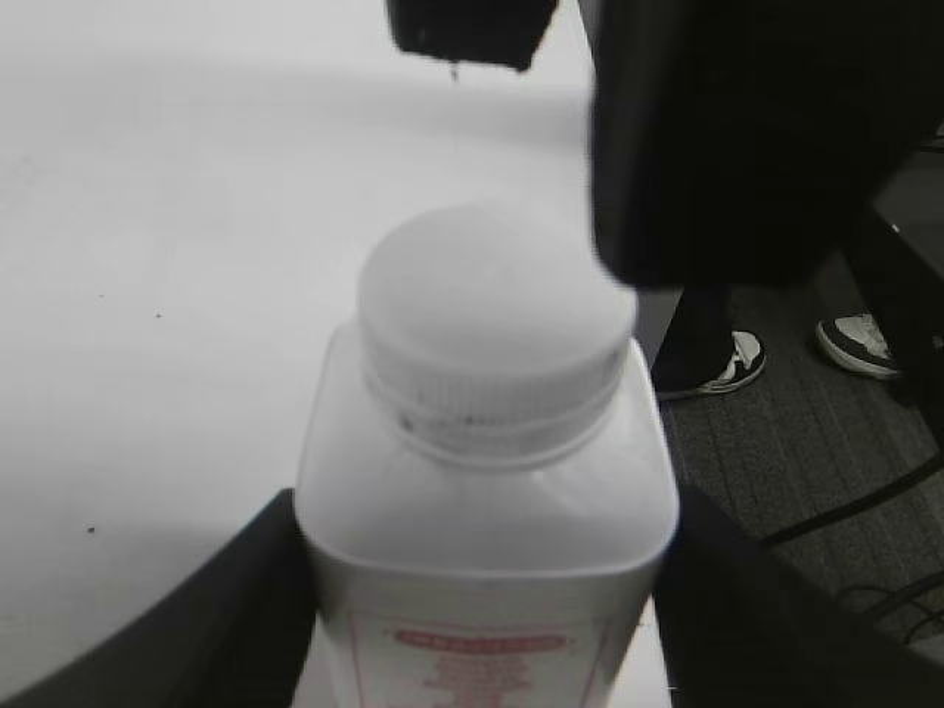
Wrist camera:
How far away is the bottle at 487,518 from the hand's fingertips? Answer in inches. 0.9 in
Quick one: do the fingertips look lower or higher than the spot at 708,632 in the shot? higher
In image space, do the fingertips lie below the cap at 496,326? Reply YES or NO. YES
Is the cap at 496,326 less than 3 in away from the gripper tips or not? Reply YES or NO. YES
